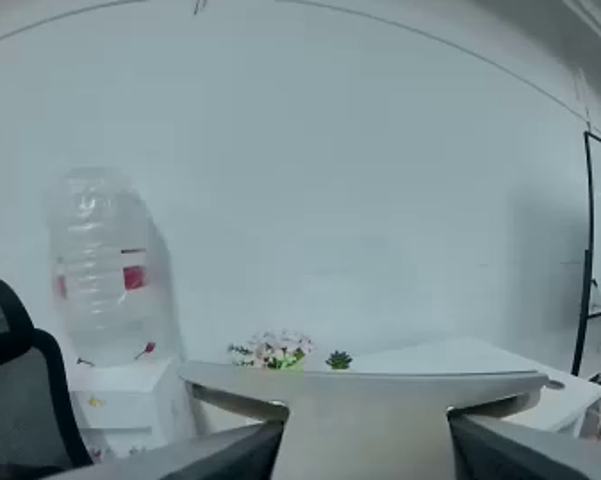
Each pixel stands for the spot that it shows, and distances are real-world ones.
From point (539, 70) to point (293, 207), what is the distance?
68.93 inches

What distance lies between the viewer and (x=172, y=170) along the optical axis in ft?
2.915

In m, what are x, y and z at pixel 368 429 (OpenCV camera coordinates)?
(0.023, 0.072, 0.085)

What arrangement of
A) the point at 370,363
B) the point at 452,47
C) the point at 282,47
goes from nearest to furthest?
the point at 370,363 < the point at 282,47 < the point at 452,47

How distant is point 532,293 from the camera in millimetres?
1070

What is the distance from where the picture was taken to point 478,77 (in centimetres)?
108.7

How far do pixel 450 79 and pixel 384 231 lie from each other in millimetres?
809

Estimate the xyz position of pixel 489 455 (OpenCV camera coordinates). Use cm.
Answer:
(6.1, 7.2, 5.8)

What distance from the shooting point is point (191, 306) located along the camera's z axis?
86.9 cm

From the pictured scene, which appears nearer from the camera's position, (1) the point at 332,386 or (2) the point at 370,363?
(1) the point at 332,386

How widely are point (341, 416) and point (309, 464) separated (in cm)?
2.3

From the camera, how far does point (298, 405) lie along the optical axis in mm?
100

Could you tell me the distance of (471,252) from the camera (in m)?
1.022

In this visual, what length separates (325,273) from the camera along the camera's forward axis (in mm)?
932

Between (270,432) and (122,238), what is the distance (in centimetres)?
73.8

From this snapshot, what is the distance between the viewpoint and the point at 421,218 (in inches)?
39.19

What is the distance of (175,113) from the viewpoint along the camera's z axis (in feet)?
2.953

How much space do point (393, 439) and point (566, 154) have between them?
79.39 inches

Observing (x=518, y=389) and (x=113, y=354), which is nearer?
(x=518, y=389)

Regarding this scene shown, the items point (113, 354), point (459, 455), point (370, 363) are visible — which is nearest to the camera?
point (459, 455)

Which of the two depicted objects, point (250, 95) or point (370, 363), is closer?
point (370, 363)

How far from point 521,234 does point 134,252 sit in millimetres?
1578

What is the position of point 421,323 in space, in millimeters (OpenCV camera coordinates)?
(482, 332, 967)
